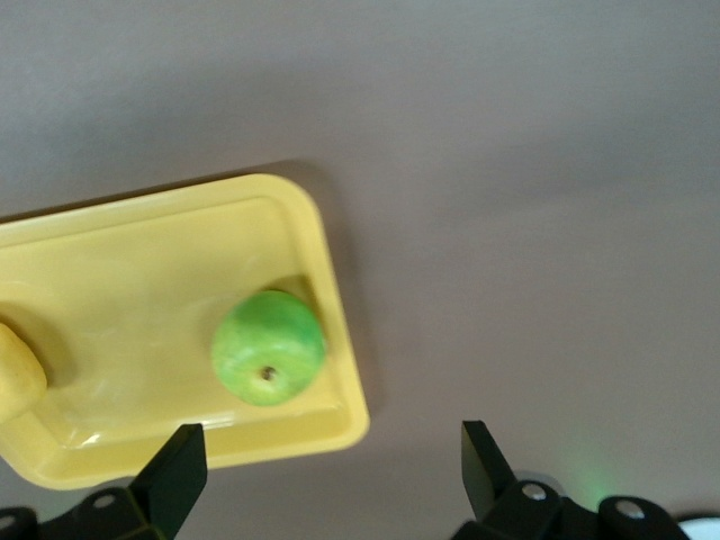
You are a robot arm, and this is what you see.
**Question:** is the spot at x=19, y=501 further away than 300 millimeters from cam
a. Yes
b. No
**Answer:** a

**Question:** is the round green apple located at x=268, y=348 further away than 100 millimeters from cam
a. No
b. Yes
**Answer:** b

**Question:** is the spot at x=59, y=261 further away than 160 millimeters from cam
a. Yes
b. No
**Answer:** a

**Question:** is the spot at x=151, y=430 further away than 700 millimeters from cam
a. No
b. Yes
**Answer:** a

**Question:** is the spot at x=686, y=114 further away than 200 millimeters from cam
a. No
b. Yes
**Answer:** b

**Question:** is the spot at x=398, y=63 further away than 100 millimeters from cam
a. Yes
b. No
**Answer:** a

